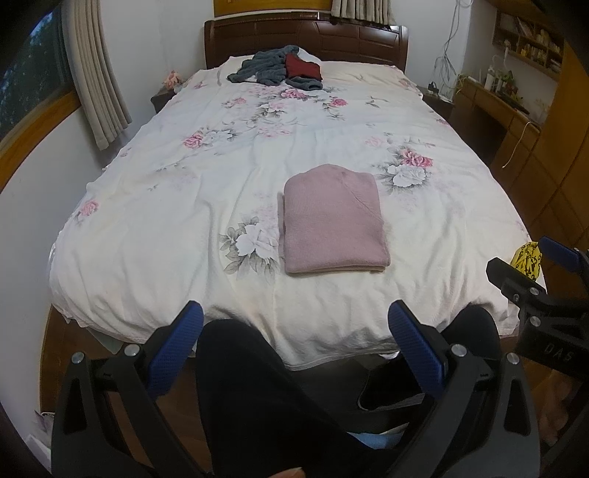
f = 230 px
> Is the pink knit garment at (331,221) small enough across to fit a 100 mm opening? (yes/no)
No
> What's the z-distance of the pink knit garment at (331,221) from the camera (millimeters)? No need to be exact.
476
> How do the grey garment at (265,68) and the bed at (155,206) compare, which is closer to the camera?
bed
